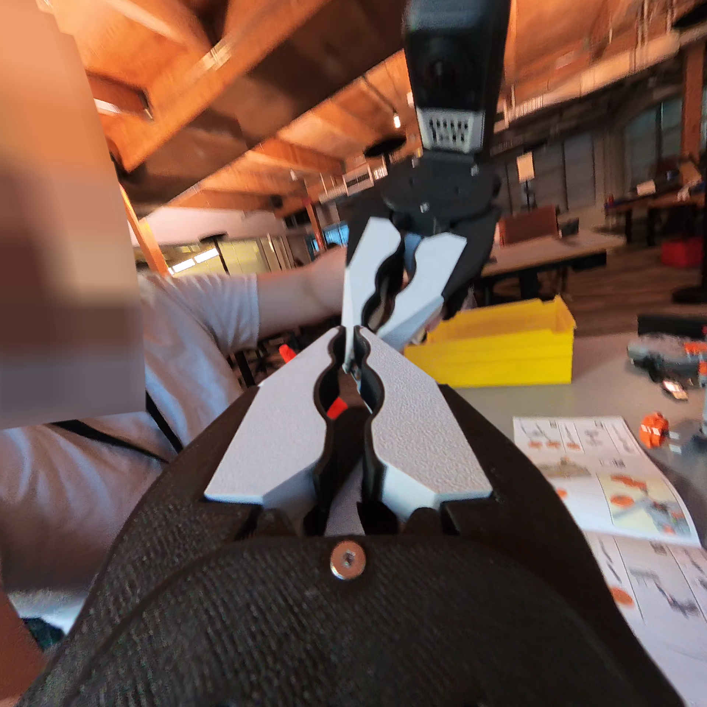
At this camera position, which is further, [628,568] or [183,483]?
[628,568]

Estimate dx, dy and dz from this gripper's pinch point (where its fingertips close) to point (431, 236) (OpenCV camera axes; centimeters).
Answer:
(5.4, -6.5, 4.6)

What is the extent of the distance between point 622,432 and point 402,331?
0.375m

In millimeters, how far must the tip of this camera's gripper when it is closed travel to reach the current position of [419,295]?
47

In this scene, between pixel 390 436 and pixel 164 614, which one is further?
pixel 390 436

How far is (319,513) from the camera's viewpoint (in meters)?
0.361

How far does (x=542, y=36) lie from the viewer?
4472 mm

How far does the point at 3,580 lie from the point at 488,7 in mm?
552

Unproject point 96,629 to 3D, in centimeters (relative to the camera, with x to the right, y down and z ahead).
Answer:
(-4.0, 4.2, 4.6)

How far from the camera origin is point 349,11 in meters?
2.324

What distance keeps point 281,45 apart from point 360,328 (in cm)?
371.2

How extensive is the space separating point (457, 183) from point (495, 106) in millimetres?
40

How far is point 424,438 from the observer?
0.077m

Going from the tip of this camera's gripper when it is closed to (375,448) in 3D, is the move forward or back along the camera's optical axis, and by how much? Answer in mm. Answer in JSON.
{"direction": "back", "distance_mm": 79}

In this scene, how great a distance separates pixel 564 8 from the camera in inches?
156.36

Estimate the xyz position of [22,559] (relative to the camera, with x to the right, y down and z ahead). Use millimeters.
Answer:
(-316, 197, 283)

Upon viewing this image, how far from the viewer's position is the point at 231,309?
1.565ft

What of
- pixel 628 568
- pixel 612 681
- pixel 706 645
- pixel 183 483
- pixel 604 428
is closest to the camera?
pixel 612 681

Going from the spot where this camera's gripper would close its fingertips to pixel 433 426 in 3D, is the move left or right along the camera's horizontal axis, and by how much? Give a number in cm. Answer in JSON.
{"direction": "right", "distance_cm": 2.3}

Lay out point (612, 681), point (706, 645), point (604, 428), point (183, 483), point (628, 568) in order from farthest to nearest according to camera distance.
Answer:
1. point (604, 428)
2. point (628, 568)
3. point (706, 645)
4. point (183, 483)
5. point (612, 681)

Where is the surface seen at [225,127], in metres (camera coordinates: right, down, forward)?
(-1.367, -2.409, 3.169)

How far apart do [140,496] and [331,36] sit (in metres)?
3.477

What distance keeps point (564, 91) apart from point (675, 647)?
7.231m

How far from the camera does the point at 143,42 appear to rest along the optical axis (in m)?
2.777

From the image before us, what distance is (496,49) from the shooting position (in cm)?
13.1

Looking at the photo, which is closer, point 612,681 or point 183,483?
point 612,681

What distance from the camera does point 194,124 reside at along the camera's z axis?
3.293 m
